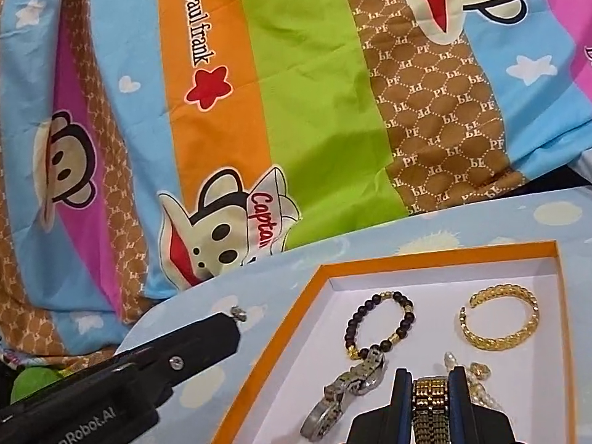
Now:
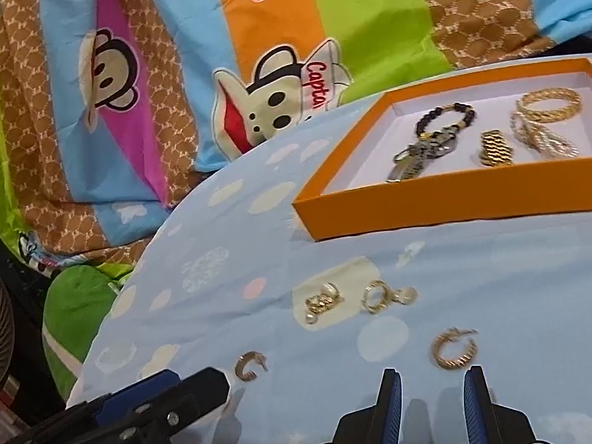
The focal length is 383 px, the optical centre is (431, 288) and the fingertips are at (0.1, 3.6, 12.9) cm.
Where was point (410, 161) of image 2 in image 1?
[326, 408]
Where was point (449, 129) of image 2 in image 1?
[379, 348]
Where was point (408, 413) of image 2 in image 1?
out of view
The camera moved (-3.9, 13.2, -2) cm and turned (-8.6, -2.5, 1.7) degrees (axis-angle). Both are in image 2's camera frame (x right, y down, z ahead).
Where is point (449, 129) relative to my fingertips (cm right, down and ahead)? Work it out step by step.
Same point in image 1: (379, 348)
Lens distortion: too large to triangulate
Depth by eye ≈ 28.9 cm
Right of the camera ≈ 1.4 cm
Down from the camera ≈ -12.8 cm
Offset = (right, down, depth) - fingertips = (1.4, -12.8, 28.9) - (0.1, 3.6, 12.9) = (1.3, -16.4, 16.0) cm
Would the fingertips close on that exact spot? no
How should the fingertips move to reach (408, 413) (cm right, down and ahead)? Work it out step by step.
Same point in image 1: out of view, so can't triangulate
Depth by eye ≈ 14.0 cm
Right of the camera ≈ -0.9 cm
Down from the camera ≈ 4.8 cm
Offset = (right, down, depth) - fingertips = (-0.9, 4.8, 14.0) - (0.1, 3.6, 12.9) = (-1.0, 1.2, 1.1) cm
Would the fingertips close on that exact spot? maybe
